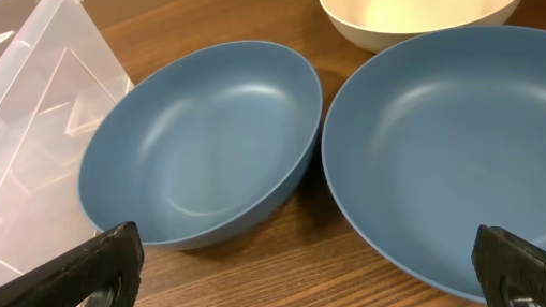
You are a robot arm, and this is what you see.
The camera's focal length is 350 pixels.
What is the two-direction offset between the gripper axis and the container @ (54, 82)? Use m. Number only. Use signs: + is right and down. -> (-0.213, 0.022)
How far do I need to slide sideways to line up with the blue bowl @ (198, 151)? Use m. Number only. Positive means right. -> -0.108
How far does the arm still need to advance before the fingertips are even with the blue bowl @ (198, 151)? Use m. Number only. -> 0.199
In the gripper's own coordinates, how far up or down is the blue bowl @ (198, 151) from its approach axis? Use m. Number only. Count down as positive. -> 0.092
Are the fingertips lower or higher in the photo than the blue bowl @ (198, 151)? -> lower
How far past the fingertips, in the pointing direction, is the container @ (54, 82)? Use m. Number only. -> 0.189
